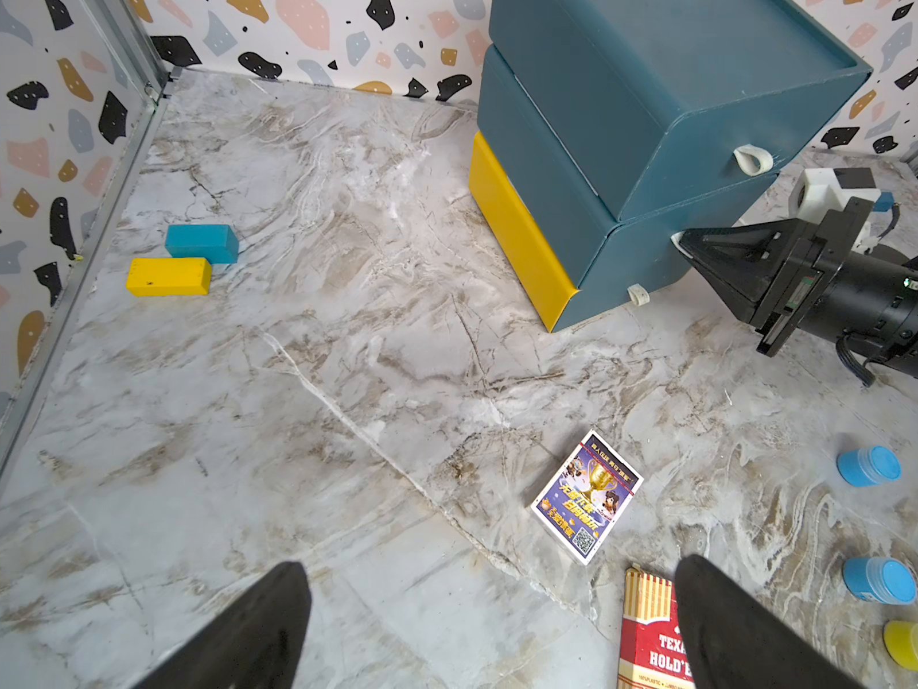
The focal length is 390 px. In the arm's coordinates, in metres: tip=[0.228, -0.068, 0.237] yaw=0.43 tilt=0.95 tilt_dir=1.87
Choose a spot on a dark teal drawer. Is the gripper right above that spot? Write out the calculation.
Dark teal drawer: at (661, 118)
Going straight down, the gripper lands at: (439, 567)
Gap right in the image: about 0.096 m
Gap up in the image: about 0.201 m
Image right, in the arm's axes = (cos(yaw), sin(yaw)) = (cos(0.43), sin(0.43)) = (0.909, 0.417)
Image up, in the arm's axes = (-sin(yaw), cos(yaw)) = (-0.417, 0.909)
Move = gap right * image right + gap up * image up = 0.096 * (0.909, 0.417) + 0.201 * (-0.417, 0.909) = (0.003, 0.223) m
New position = tip + move = (0.228, -0.068) + (0.003, 0.223) = (0.231, 0.155) m
Length of the move = sqrt(0.003^2 + 0.223^2) = 0.223 m
Lined up (within 0.02 m)? 0.223 >= 0.02, so no
